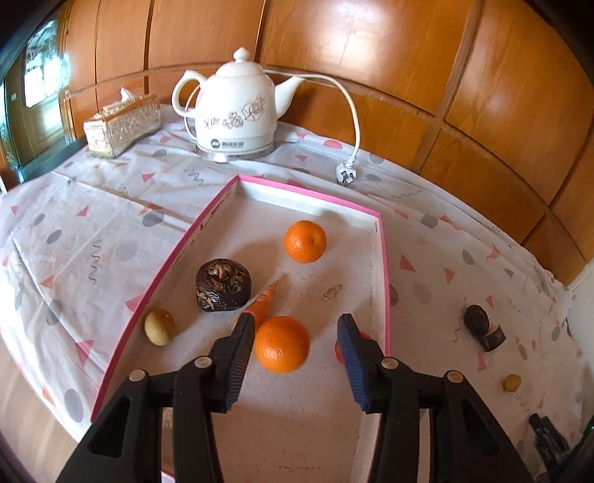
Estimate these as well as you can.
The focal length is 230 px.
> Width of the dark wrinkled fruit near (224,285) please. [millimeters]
44 millimeters
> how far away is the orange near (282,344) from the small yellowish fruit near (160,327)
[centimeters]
8.8 centimeters
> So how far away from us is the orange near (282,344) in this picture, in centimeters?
13.7 centimeters
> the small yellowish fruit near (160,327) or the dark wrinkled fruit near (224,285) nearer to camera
the small yellowish fruit
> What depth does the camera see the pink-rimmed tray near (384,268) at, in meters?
0.206 meters
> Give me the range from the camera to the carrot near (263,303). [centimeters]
17.5 centimeters
